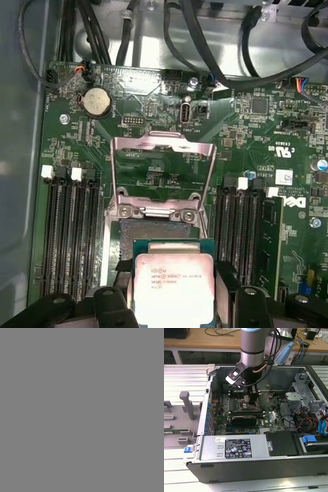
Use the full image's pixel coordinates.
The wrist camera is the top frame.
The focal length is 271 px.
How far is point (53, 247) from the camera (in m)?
0.199
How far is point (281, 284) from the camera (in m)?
0.200
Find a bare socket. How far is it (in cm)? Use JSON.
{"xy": [146, 229], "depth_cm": 20.0}
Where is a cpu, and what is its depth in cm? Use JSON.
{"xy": [173, 283], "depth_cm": 14.1}
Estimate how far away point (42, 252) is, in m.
0.199
